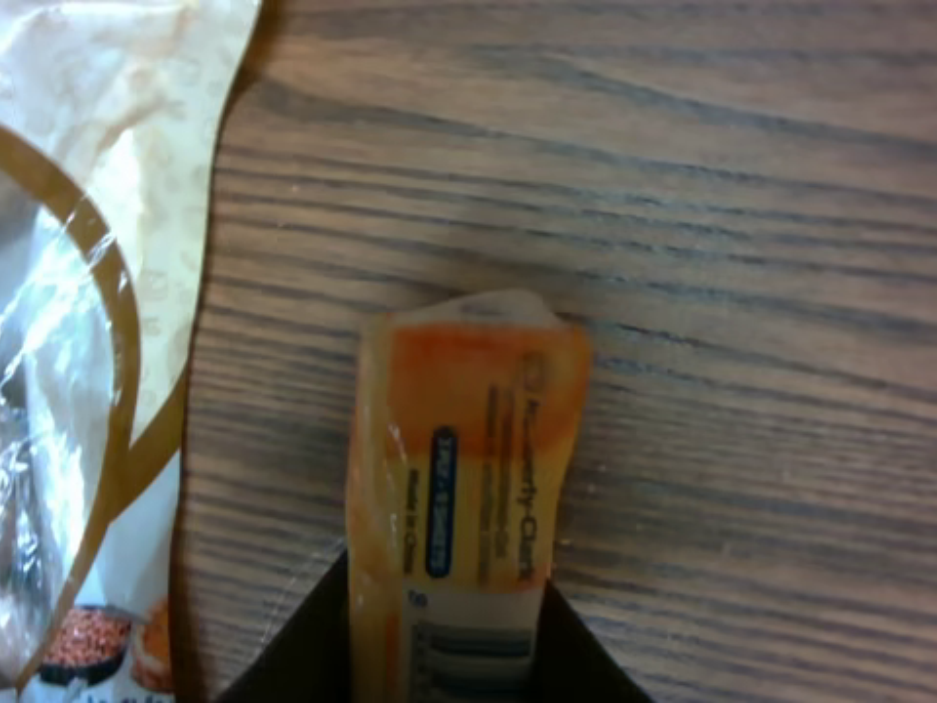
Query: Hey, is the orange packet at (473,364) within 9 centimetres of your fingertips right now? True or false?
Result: True.
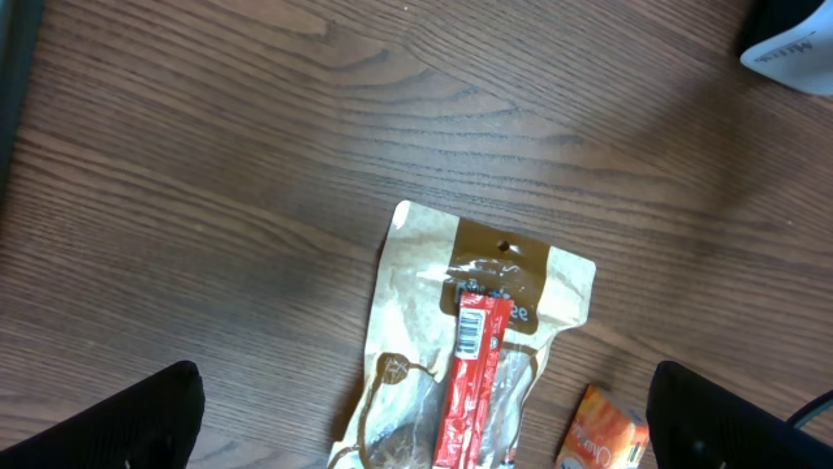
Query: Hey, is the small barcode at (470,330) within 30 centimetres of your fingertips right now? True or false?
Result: True.
